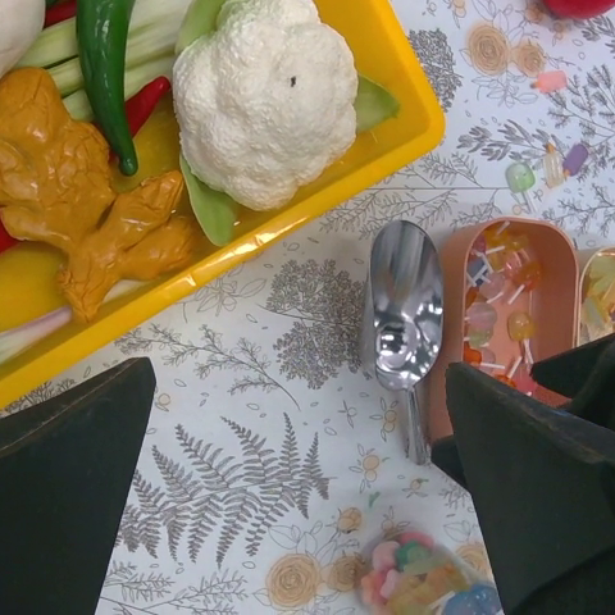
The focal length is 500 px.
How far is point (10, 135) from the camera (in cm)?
24.4
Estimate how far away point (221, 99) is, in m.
0.252
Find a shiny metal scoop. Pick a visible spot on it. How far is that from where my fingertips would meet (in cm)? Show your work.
Where the fingertips would meet: at (298, 373), depth ≈ 14.9 cm
Shiny metal scoop: at (402, 327), depth ≈ 31.3 cm
Ahead = object depth - fingertip depth = 31.3 - 14.9 = 16.4 cm
Right of the fingertips ≈ 6.4 cm
Down from the fingertips ≈ -0.9 cm
Total distance = sqrt(ahead^2 + right^2 + down^2) = sqrt(16.4^2 + 6.4^2 + (-0.9)^2) = 17.6 cm
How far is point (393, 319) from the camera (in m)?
0.311
